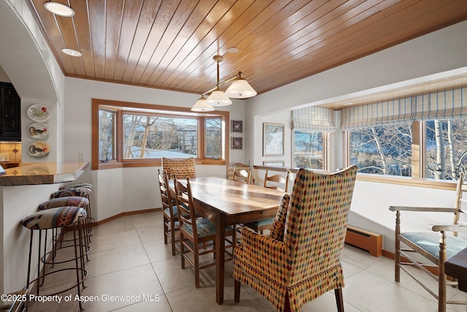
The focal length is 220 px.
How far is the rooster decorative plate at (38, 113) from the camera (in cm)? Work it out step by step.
Edges: (26, 113), (50, 113)
Actual span ≈ 31.0 cm
Apparent span = 50 − 26 = 24 px
Depth = focal length × actual span / apparent span = 220 × 31.0 / 24 = 284.2 cm
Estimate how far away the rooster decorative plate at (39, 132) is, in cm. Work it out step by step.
Edges: (27, 131), (49, 131)
Actual span ≈ 27.6 cm
Apparent span = 49 − 27 = 22 px
Depth = focal length × actual span / apparent span = 220 × 27.6 / 22 = 276.0 cm
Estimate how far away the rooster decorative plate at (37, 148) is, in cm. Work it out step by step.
Edges: (27, 149), (50, 149)
Actual span ≈ 28.9 cm
Apparent span = 50 − 27 = 23 px
Depth = focal length × actual span / apparent span = 220 × 28.9 / 23 = 276.4 cm
